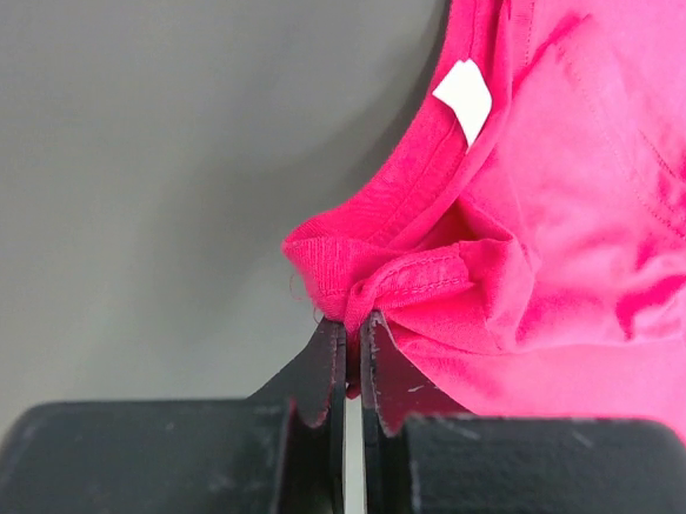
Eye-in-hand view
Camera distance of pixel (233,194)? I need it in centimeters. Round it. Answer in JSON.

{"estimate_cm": 20}

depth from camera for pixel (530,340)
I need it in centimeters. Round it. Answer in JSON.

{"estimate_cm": 20}

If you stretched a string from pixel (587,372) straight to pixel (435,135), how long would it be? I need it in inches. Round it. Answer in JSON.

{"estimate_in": 6}

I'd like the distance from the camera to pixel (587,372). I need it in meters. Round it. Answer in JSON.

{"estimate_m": 0.22}

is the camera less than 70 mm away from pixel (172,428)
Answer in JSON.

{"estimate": true}

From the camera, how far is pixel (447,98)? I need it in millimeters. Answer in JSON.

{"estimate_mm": 181}

